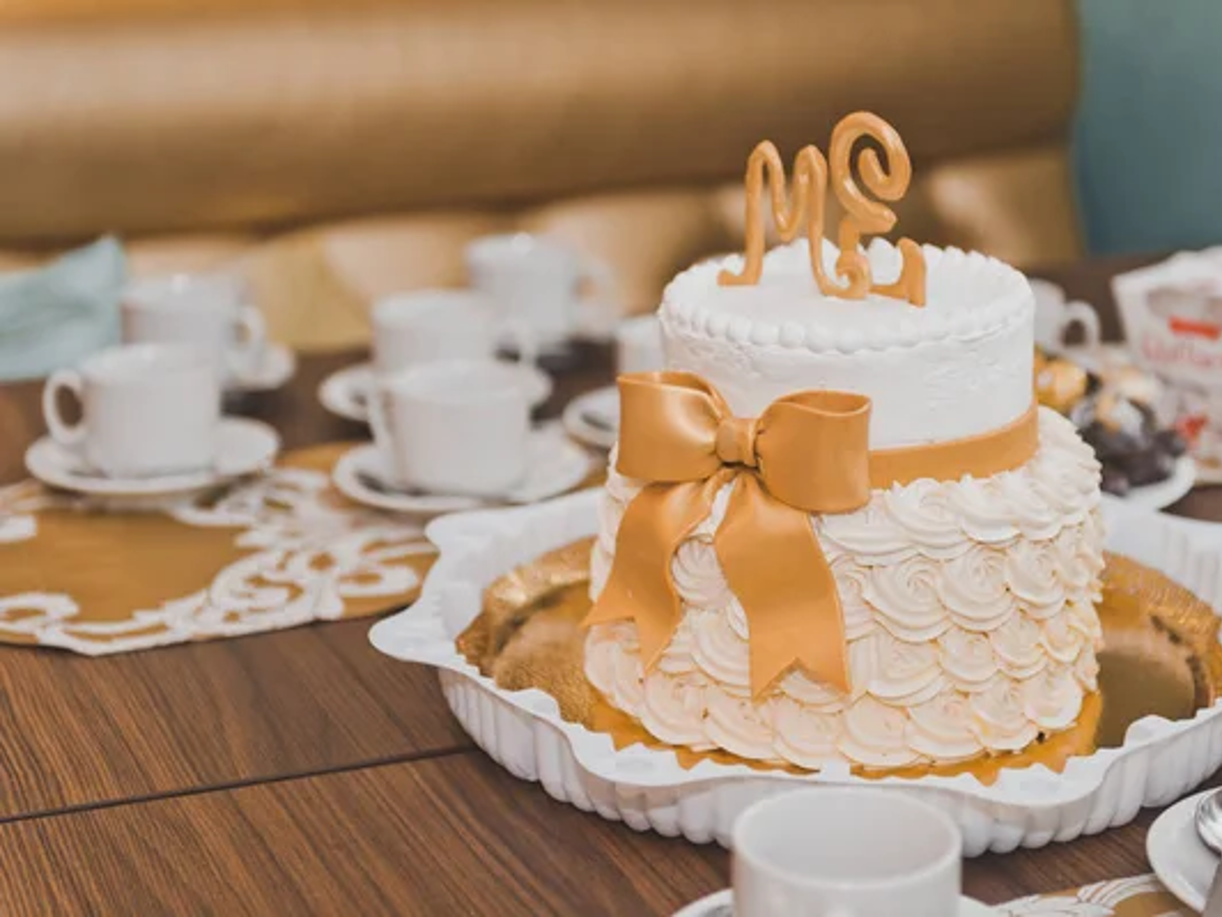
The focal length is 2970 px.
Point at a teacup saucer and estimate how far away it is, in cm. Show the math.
Position in the image: (393, 497)
Opposite edges: (338, 488), (591, 467)
Size in the image = √((591 − 338)² + (488 − 467)²) = 254 px
Real size ≈ 14.5 cm
Distance = focal length × real size / size in the image = 2970 × 14.5 / 254 = 169.5 cm
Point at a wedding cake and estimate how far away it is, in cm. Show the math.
Position in the image: (885, 552)
Opposite edges: (853, 116), (853, 764)
Size in the image = 764 − 116 = 648 px
Real size ≈ 26.7 cm
Distance = focal length × real size / size in the image = 2970 × 26.7 / 648 = 122.4 cm
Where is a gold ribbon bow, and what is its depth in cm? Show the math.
Position in the image: (752, 522)
Opposite edges: (699, 378), (779, 674)
Size in the image = √((779 − 699)² + (674 − 378)²) = 307 px
Real size ≈ 12.5 cm
Distance = focal length × real size / size in the image = 2970 × 12.5 / 307 = 120.9 cm
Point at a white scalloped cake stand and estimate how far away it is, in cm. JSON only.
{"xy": [963, 796], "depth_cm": 115.6}
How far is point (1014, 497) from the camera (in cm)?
122.4
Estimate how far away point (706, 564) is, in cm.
121.7
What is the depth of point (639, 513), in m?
1.24
